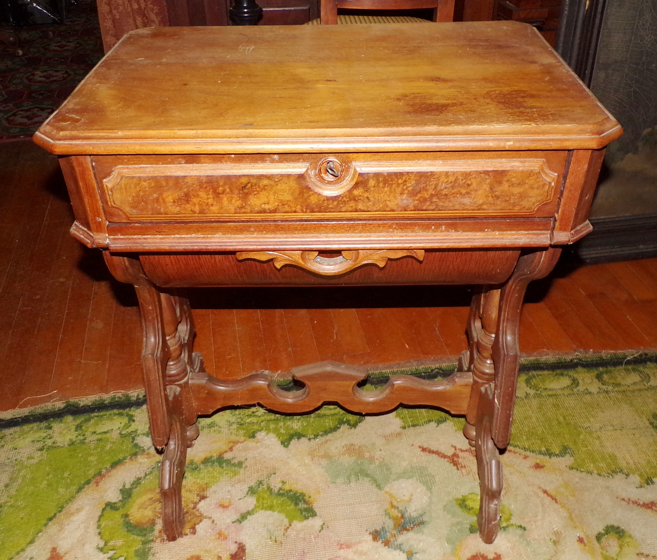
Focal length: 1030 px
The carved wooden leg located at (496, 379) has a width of 0.069m.
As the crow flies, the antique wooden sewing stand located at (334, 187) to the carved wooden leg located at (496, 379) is 0.350m.
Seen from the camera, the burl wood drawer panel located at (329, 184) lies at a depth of 1.013m.
